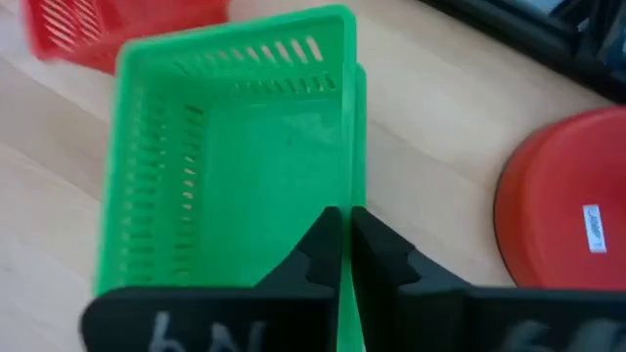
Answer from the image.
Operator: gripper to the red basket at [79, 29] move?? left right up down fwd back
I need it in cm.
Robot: Left by 16.1cm, up by 7.3cm and forward by 12.7cm
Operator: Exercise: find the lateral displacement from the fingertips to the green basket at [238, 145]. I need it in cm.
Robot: Left by 5.2cm
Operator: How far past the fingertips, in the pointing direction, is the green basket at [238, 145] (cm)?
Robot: About 7.5cm
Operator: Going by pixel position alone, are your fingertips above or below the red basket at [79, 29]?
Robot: Below
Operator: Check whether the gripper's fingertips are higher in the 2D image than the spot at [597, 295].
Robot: Yes
